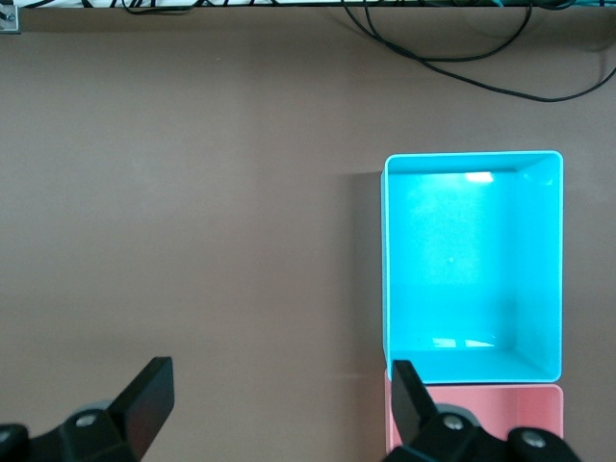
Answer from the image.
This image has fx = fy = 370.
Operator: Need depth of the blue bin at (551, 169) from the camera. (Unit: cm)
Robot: 52 centimetres.
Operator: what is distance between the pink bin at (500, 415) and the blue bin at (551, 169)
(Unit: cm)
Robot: 40 centimetres.
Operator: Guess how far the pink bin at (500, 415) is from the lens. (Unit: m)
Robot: 0.61 metres.
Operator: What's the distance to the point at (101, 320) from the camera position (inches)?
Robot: 25 inches.
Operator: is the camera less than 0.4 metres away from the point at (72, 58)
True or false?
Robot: False.
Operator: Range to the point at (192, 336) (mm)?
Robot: 633 millimetres.
